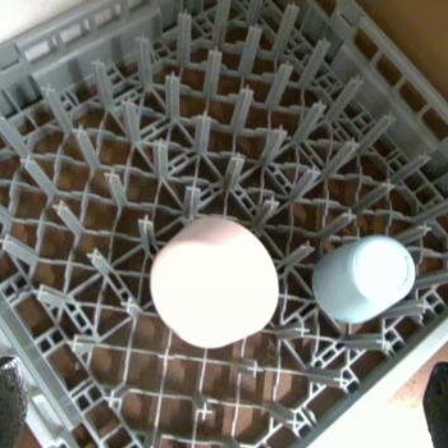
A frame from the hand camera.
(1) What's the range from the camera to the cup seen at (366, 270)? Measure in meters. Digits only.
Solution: 0.345
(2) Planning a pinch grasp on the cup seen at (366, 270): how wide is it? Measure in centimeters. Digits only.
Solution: 6.5
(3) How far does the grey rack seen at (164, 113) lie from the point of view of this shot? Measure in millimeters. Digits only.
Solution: 492
